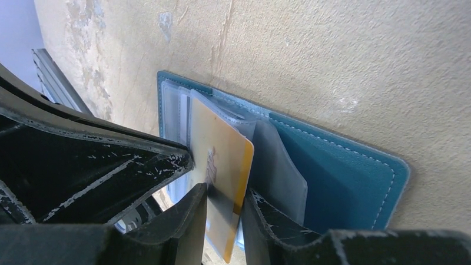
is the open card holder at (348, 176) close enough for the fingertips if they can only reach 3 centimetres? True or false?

false

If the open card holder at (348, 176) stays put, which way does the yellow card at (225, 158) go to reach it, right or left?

right

